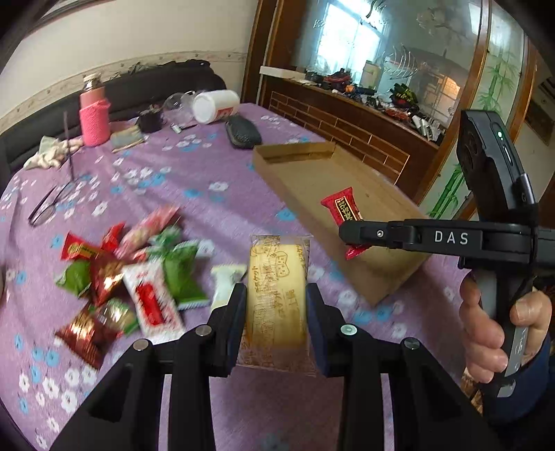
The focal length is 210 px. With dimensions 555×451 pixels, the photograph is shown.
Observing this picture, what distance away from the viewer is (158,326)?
143 millimetres

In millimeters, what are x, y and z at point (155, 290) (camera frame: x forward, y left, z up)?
(151, 99, -47)

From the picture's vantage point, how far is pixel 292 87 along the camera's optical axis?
42.22 inches

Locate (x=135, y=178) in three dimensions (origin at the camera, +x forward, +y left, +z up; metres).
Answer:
(0.280, 0.226, 0.088)

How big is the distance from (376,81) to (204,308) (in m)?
1.268

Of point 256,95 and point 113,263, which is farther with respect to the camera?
point 256,95

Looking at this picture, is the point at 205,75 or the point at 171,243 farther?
the point at 205,75

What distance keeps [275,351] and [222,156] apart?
355 mm

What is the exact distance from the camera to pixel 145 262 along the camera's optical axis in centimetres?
15.7

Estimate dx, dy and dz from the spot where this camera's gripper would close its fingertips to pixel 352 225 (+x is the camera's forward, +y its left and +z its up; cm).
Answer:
(3.0, -6.1, 4.1)

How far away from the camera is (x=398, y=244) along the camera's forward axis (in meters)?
0.125

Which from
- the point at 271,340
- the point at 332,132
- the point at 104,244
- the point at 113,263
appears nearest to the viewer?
the point at 271,340

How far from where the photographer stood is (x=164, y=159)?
33.5 centimetres

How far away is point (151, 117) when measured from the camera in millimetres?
398

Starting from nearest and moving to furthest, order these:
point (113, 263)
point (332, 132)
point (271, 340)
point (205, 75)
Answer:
point (271, 340), point (113, 263), point (332, 132), point (205, 75)

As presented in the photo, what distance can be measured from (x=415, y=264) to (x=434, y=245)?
0.206m

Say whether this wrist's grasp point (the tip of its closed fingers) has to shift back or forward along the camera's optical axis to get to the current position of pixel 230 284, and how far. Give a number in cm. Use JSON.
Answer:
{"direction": "forward", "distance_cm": 5.2}

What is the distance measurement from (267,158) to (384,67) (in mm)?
1034

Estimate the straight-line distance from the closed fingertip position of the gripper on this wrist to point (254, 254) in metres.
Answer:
0.026

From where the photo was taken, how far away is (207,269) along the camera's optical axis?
0.210 metres

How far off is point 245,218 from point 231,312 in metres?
0.186

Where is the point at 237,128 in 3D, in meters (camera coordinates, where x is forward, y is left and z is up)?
(0.402, 0.079, 0.219)

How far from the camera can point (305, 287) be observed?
11.9cm

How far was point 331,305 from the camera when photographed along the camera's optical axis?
0.207 m

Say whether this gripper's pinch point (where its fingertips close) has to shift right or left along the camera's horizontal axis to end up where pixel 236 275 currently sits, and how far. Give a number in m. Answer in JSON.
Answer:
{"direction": "left", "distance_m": 0.037}

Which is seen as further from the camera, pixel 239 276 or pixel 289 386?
pixel 239 276

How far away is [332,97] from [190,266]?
1.087 meters
